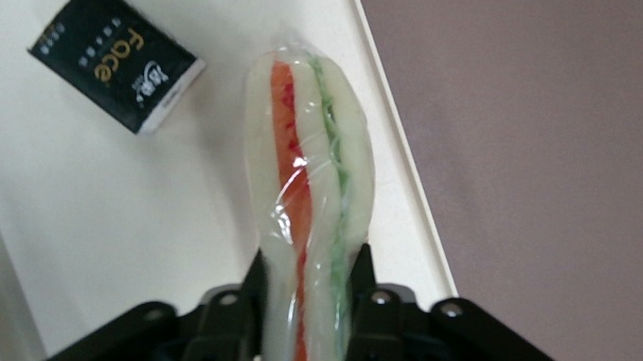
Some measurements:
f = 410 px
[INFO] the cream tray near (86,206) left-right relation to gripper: Left
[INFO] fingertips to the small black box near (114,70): 15.0 cm
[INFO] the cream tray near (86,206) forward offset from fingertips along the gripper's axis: 8.8 cm
